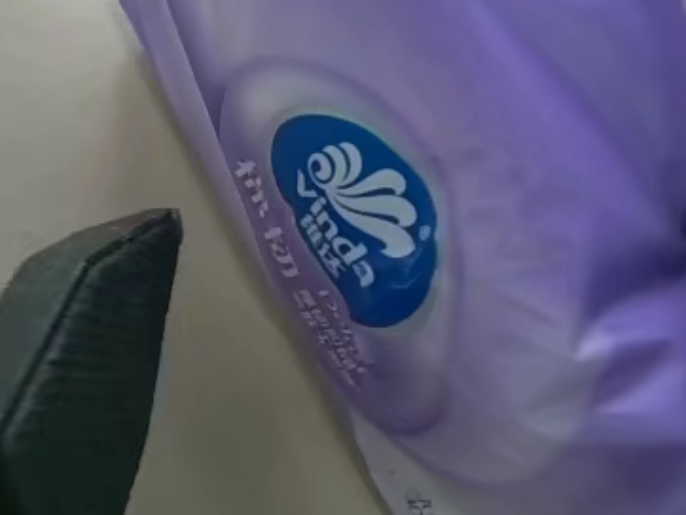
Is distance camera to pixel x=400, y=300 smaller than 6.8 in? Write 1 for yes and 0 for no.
1

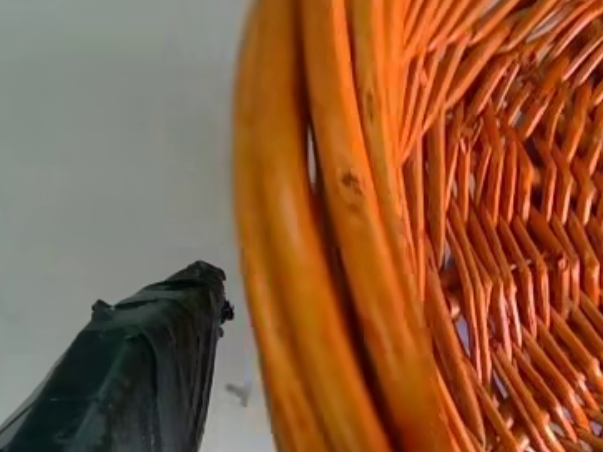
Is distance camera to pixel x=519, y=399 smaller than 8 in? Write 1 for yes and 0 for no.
1

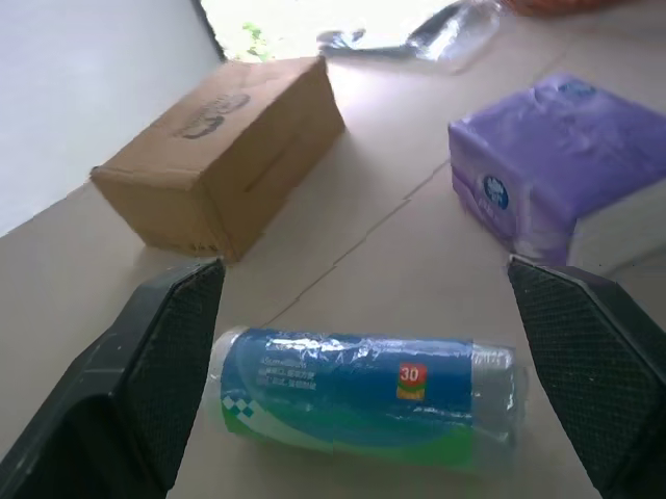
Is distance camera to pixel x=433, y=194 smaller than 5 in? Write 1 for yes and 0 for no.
0

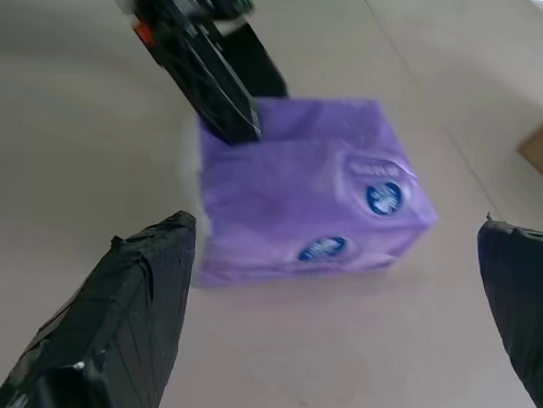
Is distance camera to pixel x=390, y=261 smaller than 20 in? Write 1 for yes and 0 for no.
1

